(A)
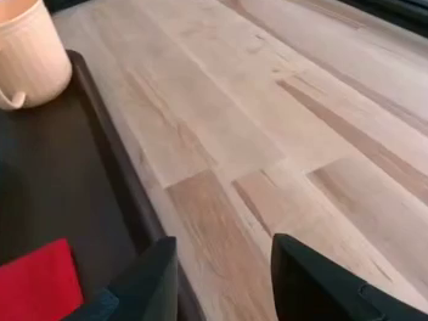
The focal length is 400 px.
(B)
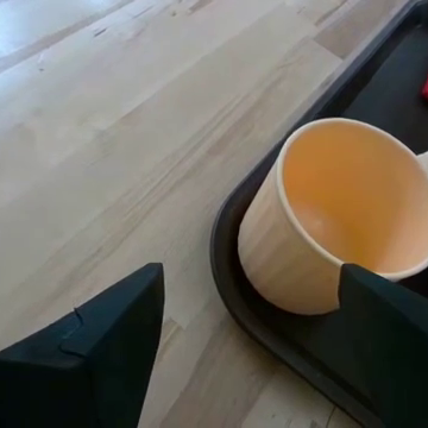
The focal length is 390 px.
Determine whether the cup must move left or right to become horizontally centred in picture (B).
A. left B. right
A.
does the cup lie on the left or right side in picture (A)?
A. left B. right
A.
